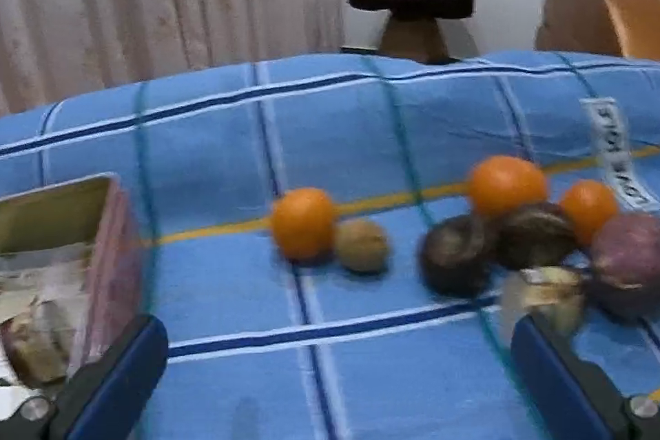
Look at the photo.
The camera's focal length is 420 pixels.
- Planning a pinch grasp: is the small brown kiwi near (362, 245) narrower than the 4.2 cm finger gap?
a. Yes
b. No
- a.
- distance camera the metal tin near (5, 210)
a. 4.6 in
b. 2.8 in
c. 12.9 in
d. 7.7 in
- d.
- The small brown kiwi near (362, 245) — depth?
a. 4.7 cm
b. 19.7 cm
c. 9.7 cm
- b.
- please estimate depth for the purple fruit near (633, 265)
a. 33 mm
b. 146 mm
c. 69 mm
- b.
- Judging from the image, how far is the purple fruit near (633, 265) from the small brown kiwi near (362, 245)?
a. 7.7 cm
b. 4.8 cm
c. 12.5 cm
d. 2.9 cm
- c.
